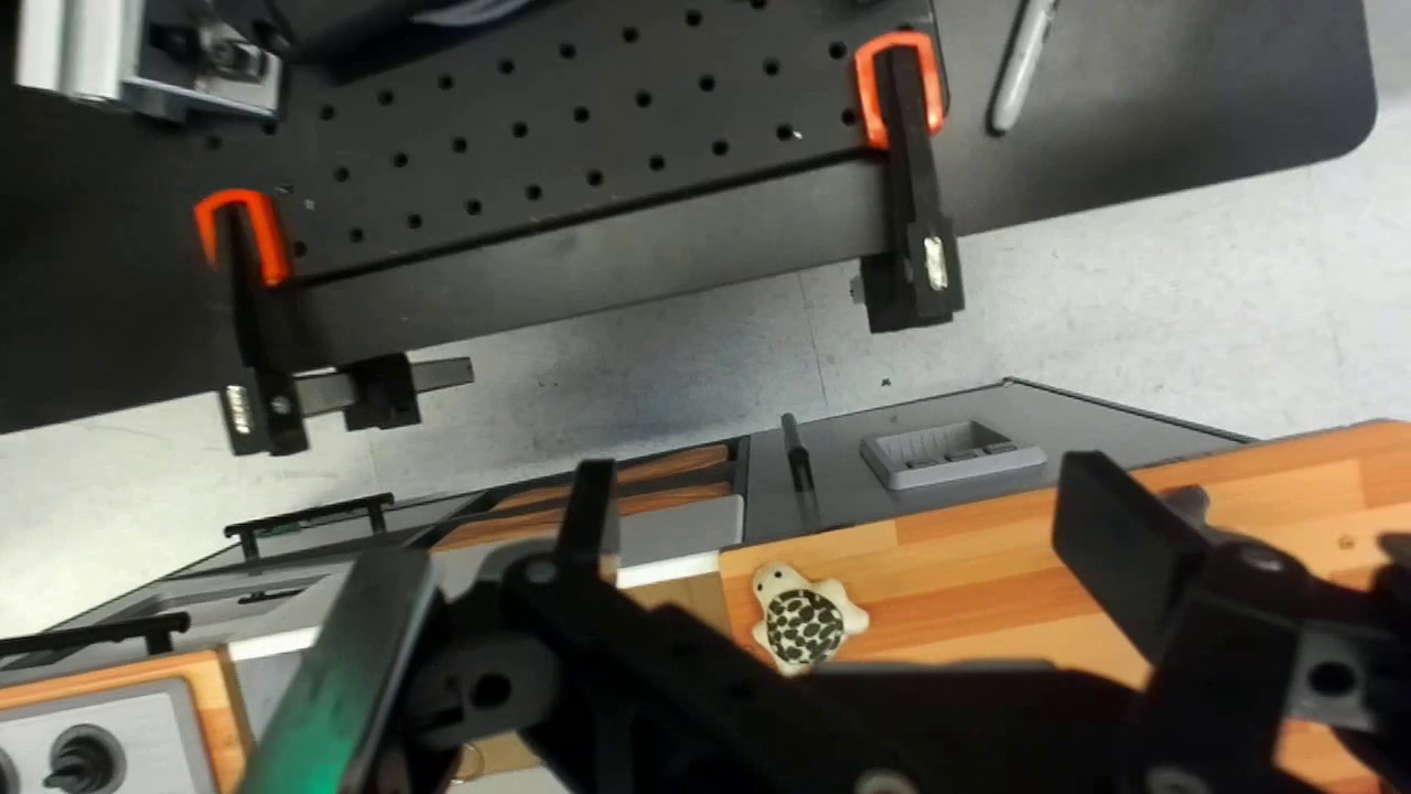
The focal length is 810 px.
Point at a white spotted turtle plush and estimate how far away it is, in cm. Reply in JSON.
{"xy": [810, 613], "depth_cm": 46.8}
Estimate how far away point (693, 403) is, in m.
1.10
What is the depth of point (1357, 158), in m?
1.00
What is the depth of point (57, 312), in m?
0.38
